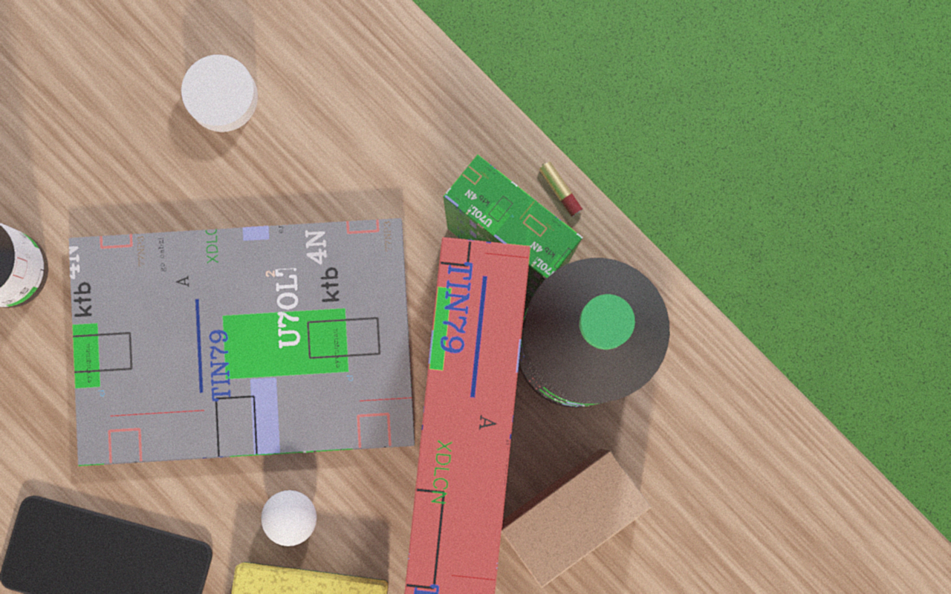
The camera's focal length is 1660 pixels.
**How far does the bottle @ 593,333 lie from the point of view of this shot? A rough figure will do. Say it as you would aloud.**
Ninety-three centimetres.

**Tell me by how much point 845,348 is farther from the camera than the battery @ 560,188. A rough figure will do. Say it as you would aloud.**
Seventy-nine centimetres.

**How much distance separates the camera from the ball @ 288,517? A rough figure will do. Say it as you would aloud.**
One hundred nineteen centimetres.

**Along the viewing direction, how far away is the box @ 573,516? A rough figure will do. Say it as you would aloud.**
One hundred fourteen centimetres.

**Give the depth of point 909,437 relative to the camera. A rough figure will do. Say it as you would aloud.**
Two hundred two centimetres.

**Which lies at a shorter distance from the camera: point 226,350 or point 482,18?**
Point 226,350.

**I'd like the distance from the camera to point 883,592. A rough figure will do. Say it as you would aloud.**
One hundred twenty-three centimetres.

